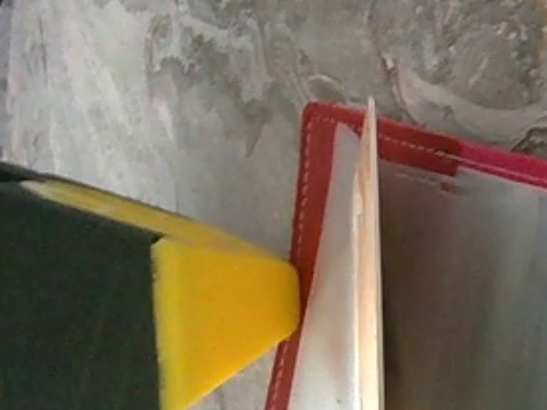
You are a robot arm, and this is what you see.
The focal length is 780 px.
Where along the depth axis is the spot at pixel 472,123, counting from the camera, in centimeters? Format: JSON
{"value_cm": 13.0}

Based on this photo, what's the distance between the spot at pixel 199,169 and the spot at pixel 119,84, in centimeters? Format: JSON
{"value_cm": 9.4}

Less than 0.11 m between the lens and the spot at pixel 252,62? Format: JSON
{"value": false}

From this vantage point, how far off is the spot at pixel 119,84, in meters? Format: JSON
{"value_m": 0.318}

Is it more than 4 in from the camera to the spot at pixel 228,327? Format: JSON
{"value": true}

